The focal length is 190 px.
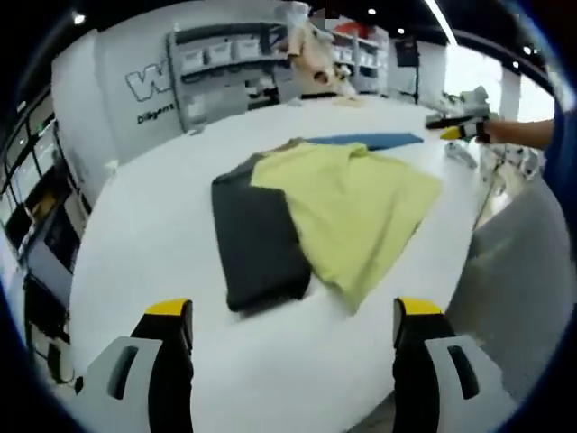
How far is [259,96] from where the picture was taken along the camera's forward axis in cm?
216.0

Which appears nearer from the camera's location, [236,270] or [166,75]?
[236,270]

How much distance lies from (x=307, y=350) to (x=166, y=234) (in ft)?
0.922

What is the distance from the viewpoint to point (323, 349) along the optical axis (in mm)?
167

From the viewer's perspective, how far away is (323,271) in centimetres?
24.8

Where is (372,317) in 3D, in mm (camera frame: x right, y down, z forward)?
(99, 125, 198)

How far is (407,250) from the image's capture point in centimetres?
29.6

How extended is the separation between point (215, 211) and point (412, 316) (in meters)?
0.311

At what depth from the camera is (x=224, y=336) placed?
169mm

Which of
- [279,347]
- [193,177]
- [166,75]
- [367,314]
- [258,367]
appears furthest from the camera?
[166,75]

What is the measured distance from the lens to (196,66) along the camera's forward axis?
4.594 ft

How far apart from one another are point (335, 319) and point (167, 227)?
1.014ft

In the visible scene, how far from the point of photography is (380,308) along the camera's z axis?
8.20 inches

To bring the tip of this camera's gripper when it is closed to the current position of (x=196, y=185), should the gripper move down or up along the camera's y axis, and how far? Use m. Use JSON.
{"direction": "up", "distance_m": 0.125}

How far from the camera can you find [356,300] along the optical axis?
217mm

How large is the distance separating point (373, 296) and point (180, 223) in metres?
0.335

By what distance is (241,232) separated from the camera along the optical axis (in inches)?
10.72

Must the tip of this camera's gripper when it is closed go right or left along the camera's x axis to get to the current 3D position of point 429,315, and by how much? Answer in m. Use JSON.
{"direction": "right", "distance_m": 0.075}

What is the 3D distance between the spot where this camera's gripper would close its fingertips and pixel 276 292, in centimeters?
9.0

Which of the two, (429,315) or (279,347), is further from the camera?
(279,347)

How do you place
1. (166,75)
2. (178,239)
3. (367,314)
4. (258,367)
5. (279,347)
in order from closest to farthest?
1. (258,367)
2. (279,347)
3. (367,314)
4. (178,239)
5. (166,75)

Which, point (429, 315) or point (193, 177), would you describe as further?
point (193, 177)

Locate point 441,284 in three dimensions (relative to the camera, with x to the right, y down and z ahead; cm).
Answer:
(24.7, 11.3, 23.3)

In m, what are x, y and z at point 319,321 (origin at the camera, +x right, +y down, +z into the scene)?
(0.031, 0.121, 0.196)

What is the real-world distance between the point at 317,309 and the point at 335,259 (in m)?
0.081

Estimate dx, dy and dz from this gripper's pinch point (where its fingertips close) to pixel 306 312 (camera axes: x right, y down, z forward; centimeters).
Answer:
(1.9, 6.2, 8.0)

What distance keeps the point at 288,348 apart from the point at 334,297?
0.285 ft
